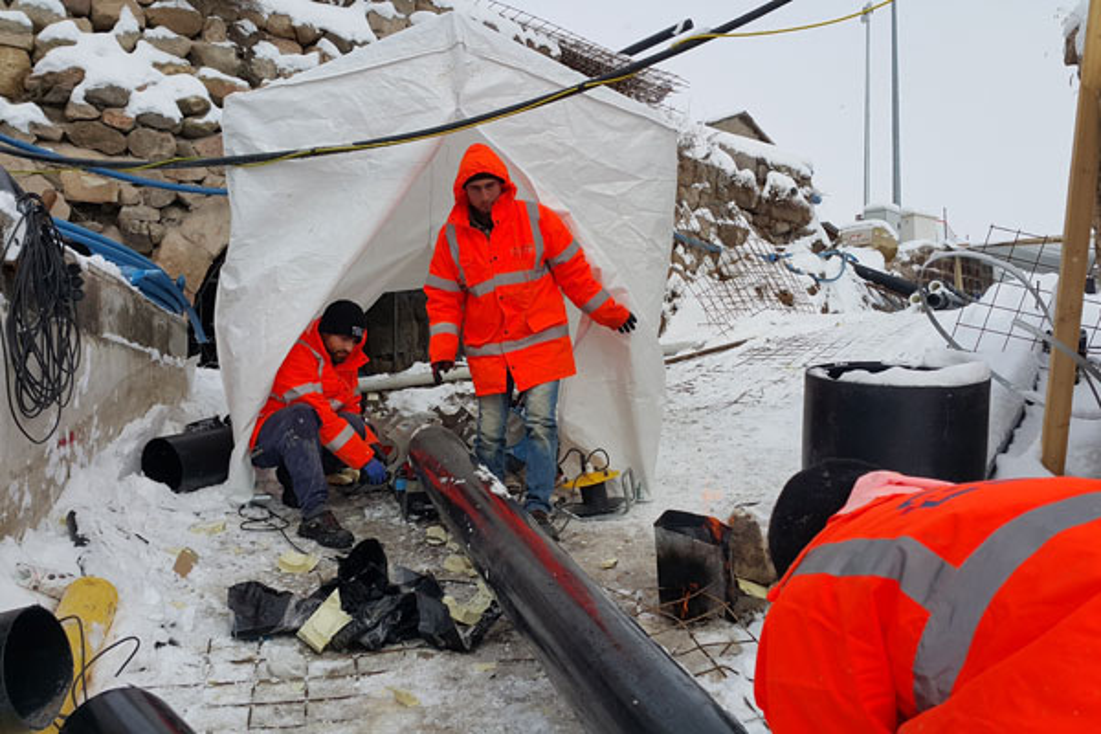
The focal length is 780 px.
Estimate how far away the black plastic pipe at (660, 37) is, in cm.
320.8
